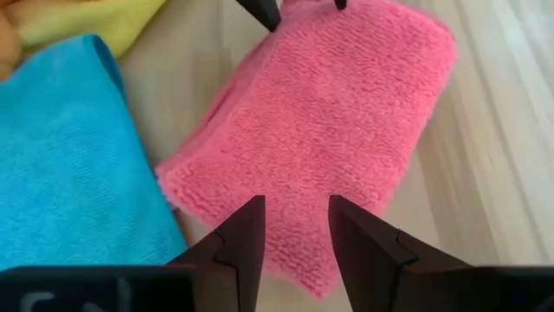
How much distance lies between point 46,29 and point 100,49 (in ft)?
0.106

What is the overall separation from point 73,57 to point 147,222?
0.354 ft

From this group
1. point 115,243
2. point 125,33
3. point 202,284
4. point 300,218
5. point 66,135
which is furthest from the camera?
point 125,33

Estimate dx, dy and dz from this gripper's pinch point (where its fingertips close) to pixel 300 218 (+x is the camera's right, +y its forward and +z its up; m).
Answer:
(0.000, 0.012, -0.008)

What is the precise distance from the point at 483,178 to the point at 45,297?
0.186 metres

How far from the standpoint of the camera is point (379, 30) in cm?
14.2

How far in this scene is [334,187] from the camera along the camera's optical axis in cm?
12.6

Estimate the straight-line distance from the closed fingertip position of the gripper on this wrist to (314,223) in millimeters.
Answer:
16

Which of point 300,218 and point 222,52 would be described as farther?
point 222,52

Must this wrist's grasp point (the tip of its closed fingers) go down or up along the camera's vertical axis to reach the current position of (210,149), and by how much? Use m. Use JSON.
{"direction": "up", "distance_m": 0.022}

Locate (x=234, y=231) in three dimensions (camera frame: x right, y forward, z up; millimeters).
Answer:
(-11, 74, -19)

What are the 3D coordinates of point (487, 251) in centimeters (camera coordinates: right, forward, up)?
(10.7, 14.2, -4.8)

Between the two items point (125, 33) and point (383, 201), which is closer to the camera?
point (383, 201)

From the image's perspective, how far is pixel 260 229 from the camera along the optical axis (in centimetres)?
8.7

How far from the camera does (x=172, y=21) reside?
0.650ft

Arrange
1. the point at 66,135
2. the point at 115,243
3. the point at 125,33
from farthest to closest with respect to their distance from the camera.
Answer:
1. the point at 125,33
2. the point at 66,135
3. the point at 115,243

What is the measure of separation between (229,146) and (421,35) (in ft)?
0.364

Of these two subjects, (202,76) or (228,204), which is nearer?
(228,204)

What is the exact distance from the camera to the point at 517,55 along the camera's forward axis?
17.7 centimetres

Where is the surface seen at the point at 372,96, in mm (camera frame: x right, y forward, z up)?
(47, 136, 29)

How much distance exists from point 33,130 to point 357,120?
7.32 inches

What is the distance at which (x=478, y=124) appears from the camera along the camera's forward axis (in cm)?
16.3

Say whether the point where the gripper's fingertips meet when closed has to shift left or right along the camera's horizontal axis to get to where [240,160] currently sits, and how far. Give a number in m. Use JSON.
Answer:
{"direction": "left", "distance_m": 0.027}

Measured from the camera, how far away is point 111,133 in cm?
16.2

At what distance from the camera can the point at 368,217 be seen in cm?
8.5

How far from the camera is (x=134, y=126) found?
6.44 inches

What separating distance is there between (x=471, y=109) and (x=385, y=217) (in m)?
0.085
